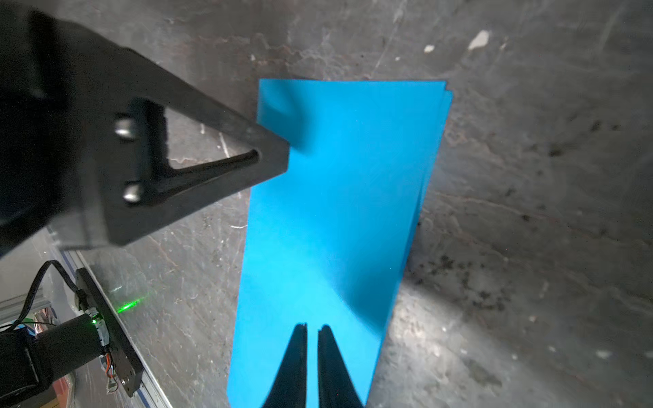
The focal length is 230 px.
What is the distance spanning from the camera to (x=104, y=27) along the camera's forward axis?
221 mm

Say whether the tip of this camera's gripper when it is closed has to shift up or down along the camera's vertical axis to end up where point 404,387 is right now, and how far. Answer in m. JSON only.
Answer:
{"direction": "down", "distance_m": 0.038}

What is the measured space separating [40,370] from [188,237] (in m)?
0.284

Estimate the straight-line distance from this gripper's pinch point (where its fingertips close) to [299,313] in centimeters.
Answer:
4.9

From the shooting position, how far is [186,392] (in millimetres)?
251

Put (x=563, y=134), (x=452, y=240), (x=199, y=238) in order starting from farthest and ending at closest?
(x=199, y=238) → (x=452, y=240) → (x=563, y=134)

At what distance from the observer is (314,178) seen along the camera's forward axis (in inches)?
4.84

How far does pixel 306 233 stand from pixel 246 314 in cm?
8.4

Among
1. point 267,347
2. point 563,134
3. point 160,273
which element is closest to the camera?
point 563,134

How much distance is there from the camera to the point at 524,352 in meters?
0.090

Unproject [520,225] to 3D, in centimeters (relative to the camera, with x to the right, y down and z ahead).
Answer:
(7.7, 0.7, 8.5)

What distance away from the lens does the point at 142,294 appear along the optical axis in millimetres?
271

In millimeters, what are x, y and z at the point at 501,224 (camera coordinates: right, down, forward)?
(72, 7, 88)

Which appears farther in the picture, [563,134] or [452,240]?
[452,240]

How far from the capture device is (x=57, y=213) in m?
0.073

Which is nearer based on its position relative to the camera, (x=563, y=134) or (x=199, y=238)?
(x=563, y=134)

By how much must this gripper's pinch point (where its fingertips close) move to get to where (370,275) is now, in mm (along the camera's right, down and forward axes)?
(30, -17, 20)

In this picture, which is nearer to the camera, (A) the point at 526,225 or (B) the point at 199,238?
(A) the point at 526,225

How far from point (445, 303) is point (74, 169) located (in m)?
0.146

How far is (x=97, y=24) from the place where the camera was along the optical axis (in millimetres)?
227

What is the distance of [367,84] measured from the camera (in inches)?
4.07

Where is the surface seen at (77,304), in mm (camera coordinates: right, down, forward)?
(-373, 149, 363)

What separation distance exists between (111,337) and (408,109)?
457 millimetres

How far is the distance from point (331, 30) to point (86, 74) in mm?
95

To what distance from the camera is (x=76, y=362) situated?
30.7cm

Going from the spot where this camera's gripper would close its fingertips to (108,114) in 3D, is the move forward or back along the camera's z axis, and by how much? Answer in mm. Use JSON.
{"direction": "back", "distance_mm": 23}

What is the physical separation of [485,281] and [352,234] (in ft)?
0.188
